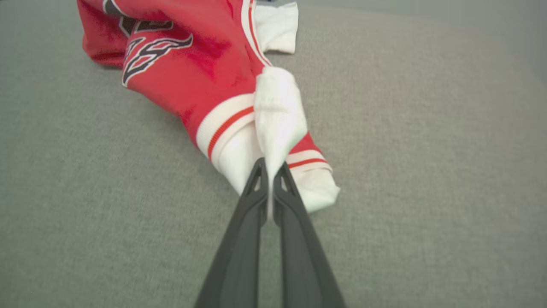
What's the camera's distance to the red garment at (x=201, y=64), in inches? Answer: 5.9
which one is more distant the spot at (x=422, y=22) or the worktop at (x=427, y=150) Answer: spot at (x=422, y=22)
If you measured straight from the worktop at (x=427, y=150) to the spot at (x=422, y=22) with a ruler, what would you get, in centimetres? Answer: 24.5
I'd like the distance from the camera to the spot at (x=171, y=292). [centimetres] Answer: 12.6
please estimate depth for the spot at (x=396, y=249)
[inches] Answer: 5.4
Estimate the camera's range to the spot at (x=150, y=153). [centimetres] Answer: 16.9
